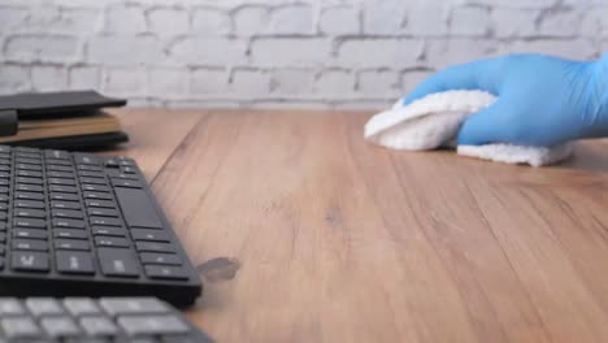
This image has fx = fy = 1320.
The estimate for the length of the folded white rag is 7.1 inches.
The image puts the folded white rag at a depth of 46.6 inches.
